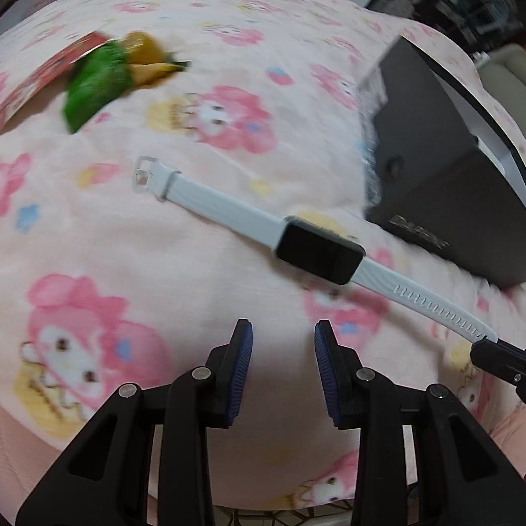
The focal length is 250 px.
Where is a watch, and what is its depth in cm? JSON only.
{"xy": [317, 251], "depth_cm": 12.0}
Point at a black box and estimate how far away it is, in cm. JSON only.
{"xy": [449, 185], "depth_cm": 13.0}
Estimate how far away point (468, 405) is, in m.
0.15
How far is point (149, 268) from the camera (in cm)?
11.1
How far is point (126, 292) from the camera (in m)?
0.10
